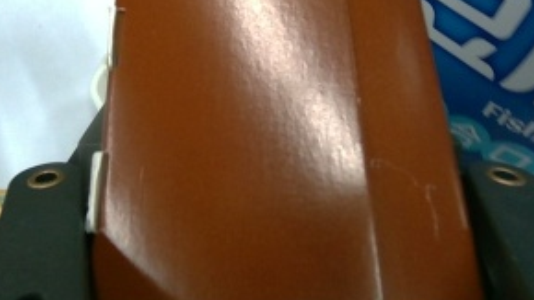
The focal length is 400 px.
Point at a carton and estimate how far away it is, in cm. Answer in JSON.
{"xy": [273, 142], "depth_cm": 7.3}
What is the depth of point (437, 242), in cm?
6.7
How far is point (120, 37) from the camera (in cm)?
8.3
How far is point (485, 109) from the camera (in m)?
0.132
